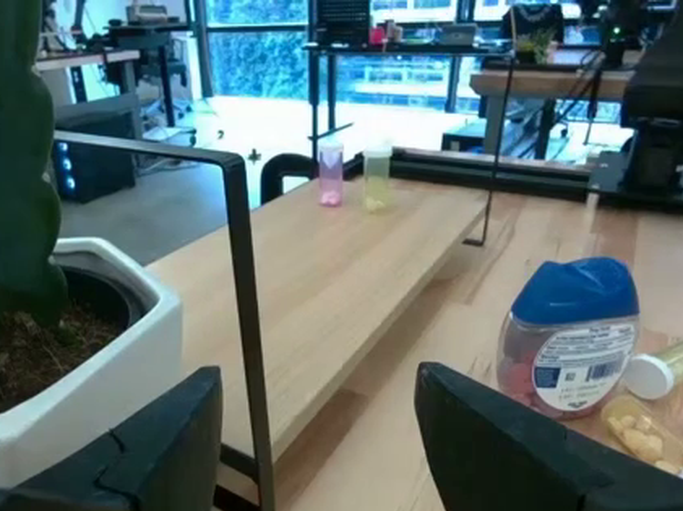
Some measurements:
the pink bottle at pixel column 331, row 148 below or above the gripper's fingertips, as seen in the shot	Above.
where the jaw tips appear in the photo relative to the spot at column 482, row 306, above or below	Below.
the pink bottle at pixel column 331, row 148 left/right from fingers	Right by 2 inches.
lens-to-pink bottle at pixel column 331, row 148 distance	20 inches.
